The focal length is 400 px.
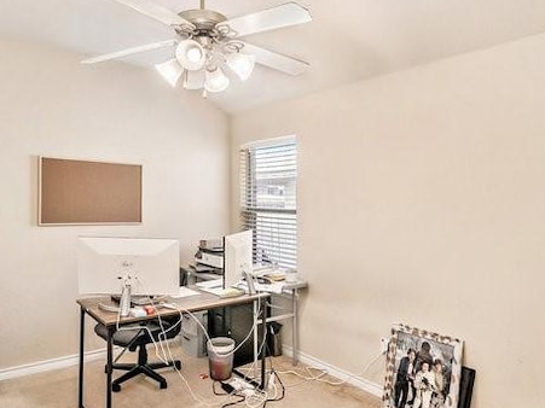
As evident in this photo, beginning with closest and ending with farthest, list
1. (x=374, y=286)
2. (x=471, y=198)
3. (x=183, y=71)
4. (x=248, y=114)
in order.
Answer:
1. (x=183, y=71)
2. (x=471, y=198)
3. (x=374, y=286)
4. (x=248, y=114)

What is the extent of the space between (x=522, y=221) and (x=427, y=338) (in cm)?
95

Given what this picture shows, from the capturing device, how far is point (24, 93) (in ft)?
10.2

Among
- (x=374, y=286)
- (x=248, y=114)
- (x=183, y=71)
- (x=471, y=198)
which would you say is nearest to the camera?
(x=183, y=71)

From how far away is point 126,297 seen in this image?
2371mm

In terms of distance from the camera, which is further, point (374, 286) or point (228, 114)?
point (228, 114)

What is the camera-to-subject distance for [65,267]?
3341 mm

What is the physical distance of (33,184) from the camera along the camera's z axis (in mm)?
3164

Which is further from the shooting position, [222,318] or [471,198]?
[222,318]

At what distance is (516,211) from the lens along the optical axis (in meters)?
2.30

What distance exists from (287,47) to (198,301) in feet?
6.31

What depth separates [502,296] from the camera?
93.0 inches

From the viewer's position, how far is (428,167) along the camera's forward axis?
269 cm

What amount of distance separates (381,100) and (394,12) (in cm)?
69

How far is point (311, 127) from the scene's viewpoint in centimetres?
349

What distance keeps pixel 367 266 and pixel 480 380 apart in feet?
3.21

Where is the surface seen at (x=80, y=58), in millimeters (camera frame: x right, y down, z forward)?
(-1671, -1266, 3377)

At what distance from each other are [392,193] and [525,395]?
1.38 m

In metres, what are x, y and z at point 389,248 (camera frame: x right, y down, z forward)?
(0.83, 0.31, 2.91)

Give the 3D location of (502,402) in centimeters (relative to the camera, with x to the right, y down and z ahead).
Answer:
(130, 112, 237)

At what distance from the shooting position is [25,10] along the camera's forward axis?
104 inches

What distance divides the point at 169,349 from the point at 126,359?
0.41 meters
